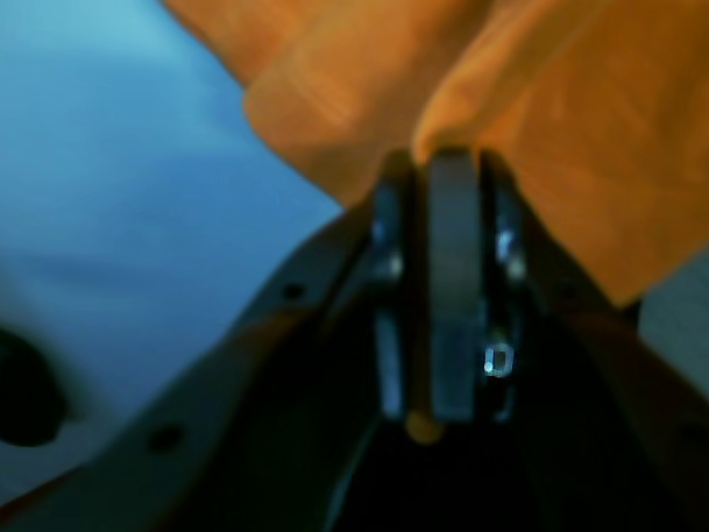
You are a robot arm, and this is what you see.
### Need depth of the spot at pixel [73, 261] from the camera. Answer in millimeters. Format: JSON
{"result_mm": 317}

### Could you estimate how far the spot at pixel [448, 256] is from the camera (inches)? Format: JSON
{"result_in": 3.7}

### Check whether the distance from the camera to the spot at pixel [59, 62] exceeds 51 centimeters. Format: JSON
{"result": false}

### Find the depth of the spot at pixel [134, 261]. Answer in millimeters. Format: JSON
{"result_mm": 301}

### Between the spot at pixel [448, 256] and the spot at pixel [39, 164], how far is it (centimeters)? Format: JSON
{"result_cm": 23.8}

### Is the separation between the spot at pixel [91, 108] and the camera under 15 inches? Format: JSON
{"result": true}

